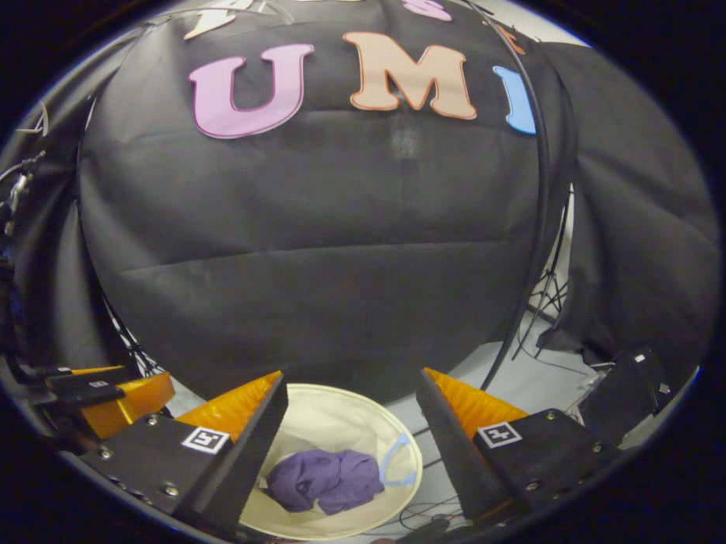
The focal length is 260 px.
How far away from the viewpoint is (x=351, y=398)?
441mm

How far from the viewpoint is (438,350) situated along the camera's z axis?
0.853 metres

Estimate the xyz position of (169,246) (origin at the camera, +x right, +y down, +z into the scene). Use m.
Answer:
(-0.416, -0.065, 0.423)

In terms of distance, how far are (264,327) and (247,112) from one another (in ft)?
1.877

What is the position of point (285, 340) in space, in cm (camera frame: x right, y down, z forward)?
(-20.3, 20.4, 61.5)

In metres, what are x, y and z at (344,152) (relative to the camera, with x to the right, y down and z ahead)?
(-0.035, -0.283, 0.467)

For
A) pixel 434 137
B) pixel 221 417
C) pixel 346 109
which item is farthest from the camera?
pixel 434 137

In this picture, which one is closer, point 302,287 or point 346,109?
point 346,109

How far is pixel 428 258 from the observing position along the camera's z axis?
0.609 metres

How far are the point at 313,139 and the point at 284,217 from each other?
0.197m

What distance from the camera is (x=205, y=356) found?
54.2cm

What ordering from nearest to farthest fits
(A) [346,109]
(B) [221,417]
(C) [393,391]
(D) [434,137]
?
(B) [221,417] → (A) [346,109] → (D) [434,137] → (C) [393,391]

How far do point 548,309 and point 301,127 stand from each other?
165.7 centimetres

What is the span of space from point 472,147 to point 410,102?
19.7 centimetres

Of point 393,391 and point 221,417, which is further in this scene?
point 393,391

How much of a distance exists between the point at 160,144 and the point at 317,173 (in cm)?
36.8

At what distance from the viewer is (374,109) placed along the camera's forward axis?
1.428 ft

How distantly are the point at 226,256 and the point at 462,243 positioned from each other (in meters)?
0.569

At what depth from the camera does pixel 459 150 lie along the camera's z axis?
1.672 feet

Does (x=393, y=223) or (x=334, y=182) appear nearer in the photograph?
(x=334, y=182)

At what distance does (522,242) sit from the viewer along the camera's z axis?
2.201 ft

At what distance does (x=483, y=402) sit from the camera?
9.6 centimetres

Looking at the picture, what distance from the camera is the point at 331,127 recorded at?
0.438 metres
